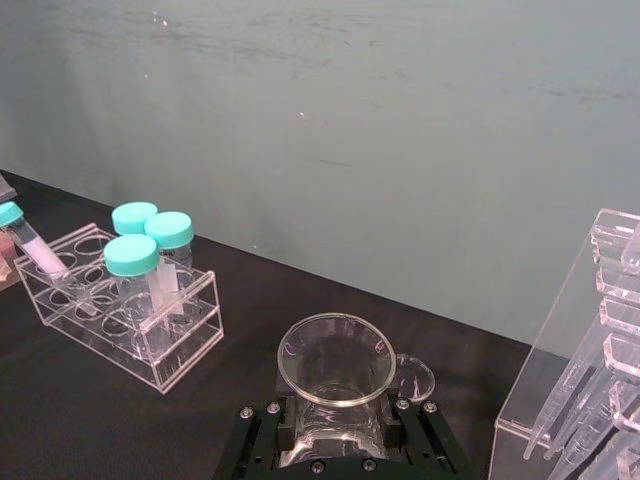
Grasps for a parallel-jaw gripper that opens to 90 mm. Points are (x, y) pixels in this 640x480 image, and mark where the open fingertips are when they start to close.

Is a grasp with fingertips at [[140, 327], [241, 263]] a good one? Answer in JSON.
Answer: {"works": false, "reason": "misses"}

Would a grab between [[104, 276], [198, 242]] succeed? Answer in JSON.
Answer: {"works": true}

